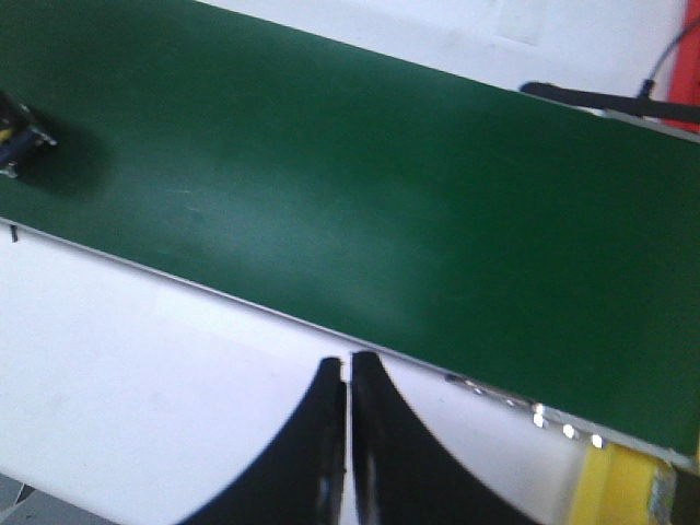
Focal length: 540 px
How much distance separates the camera from the surface at (103, 488)? No need to be exact. 32 centimetres.
How much distance separates the camera from the surface at (655, 486)? No need to be exact. 30 centimetres.
How much distance separates the camera from the surface at (124, 89)? No need to be exact. 30 centimetres.
How much distance separates the camera from the surface at (622, 354)? No need to be exact. 26 centimetres.
